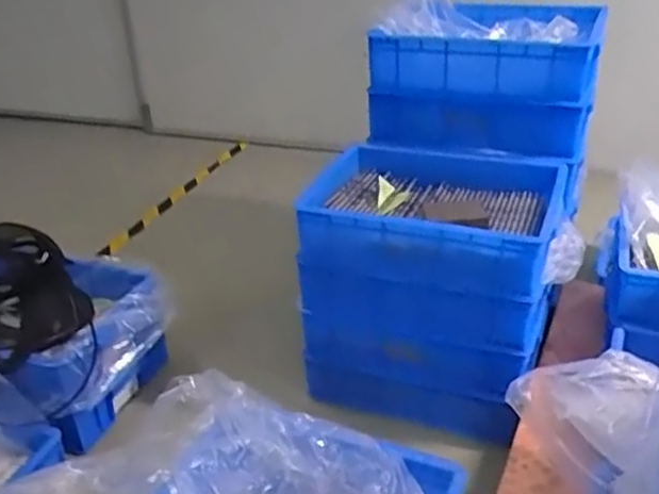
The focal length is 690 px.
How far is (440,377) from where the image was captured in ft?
3.843

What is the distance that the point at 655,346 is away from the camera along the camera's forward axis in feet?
3.626

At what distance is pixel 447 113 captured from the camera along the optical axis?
3.992ft

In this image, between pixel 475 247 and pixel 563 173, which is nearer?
pixel 475 247

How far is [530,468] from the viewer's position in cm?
102.0

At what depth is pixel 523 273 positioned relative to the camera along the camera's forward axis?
1.021 meters

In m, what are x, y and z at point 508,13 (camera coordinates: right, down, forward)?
(0.343, -0.448, 1.321)

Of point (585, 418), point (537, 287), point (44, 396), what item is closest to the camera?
point (585, 418)

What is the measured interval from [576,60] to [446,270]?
1.327ft

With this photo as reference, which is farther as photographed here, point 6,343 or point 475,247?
point 6,343

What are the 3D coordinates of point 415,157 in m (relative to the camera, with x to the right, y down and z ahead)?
(0.158, -0.165, 1.259)

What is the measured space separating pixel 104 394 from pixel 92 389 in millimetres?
42

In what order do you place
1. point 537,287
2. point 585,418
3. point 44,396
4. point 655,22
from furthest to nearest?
point 655,22, point 44,396, point 537,287, point 585,418

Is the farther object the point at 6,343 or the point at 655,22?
the point at 655,22

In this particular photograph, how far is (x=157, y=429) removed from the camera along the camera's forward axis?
862 mm

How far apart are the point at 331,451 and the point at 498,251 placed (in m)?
0.414

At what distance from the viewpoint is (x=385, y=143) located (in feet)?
4.255

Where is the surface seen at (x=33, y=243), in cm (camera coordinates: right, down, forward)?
(-55.4, -0.7, 128.1)

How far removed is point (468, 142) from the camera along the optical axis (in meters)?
1.245

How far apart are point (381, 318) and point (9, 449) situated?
658mm

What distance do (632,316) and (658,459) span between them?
1.470 ft

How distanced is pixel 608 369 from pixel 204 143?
6.337ft

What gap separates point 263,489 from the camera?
738 millimetres
